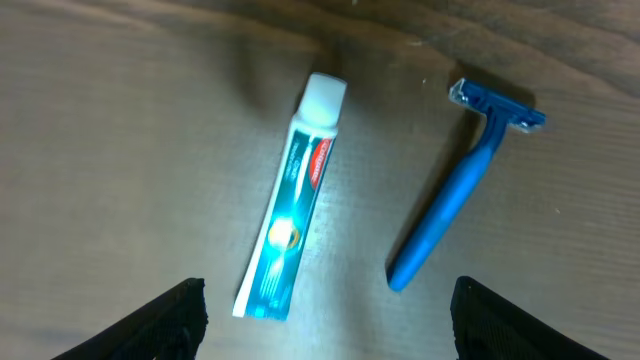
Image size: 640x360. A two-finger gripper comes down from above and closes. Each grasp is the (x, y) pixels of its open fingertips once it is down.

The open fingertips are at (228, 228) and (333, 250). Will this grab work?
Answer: Yes

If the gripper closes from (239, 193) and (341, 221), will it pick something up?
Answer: Yes

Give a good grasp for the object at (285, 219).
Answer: [[243, 206], [330, 227]]

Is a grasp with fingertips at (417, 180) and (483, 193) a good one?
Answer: Yes

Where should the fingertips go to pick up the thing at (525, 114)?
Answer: [[409, 190], [477, 205]]

